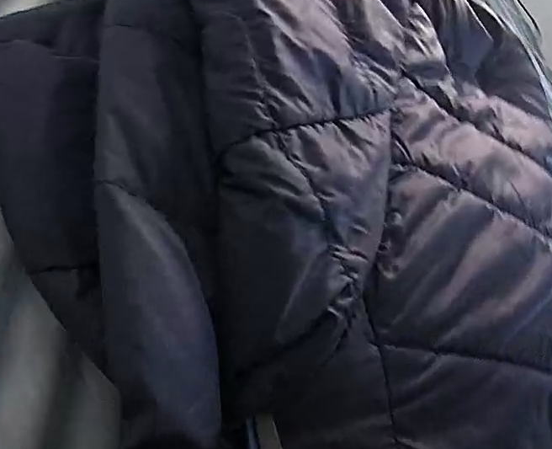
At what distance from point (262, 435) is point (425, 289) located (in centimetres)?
6.9

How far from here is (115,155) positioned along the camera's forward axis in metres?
0.11

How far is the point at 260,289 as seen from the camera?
0.11m

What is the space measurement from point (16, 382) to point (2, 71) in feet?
0.31

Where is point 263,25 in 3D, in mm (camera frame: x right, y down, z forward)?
(-2, -52, 127)

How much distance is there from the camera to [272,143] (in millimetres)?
119

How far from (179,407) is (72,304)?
49 mm

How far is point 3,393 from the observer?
0.389ft

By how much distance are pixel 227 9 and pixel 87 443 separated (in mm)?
125

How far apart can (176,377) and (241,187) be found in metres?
0.04

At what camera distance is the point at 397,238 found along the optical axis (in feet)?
0.48

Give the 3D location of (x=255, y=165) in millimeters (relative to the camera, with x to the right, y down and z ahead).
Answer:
(-4, -13, 116)

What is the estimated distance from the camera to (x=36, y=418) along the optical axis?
0.12 meters

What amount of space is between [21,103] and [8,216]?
1.35 inches

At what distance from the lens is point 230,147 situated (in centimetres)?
11.7

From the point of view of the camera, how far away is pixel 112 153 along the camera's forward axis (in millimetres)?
113

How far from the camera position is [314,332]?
116 mm

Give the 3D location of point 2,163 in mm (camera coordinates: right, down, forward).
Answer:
(-77, -20, 131)
